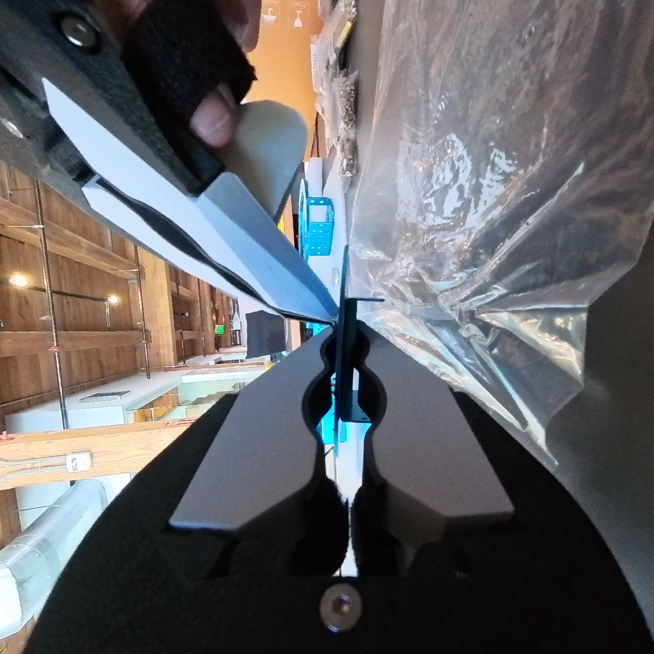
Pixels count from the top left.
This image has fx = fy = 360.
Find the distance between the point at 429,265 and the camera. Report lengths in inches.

6.6 in or so.

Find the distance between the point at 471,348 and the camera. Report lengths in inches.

5.3 in or so.

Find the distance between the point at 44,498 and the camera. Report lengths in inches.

122.1 in or so.

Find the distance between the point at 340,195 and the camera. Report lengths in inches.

13.7 in or so.

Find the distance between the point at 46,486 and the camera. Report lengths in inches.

124.6 in or so.

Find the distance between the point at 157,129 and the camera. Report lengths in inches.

3.9 in or so.

